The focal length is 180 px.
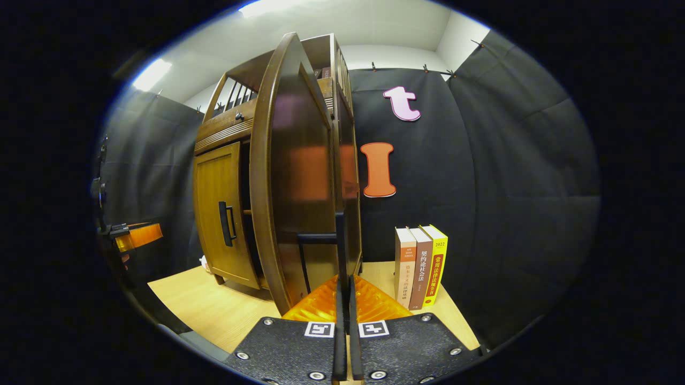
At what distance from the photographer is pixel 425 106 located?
2.792ft

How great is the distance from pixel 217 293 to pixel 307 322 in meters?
0.741

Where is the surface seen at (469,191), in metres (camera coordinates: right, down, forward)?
(0.704, -0.036, 0.776)

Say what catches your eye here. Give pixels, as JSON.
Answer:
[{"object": "tabletop", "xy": [214, 309]}]

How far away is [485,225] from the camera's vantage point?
0.675 m

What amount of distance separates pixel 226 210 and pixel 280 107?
433 millimetres

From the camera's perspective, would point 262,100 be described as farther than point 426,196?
No

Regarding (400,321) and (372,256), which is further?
(372,256)

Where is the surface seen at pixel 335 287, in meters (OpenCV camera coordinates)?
(-0.006, 0.078, 0.113)

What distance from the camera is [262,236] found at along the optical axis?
0.280ft

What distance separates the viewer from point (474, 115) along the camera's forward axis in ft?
2.214

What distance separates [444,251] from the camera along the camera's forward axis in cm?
36.8

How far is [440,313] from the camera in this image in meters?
0.339

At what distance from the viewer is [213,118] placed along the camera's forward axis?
459 mm

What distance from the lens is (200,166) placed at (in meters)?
0.458

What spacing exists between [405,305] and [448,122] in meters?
1.082

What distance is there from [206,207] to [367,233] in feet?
2.547
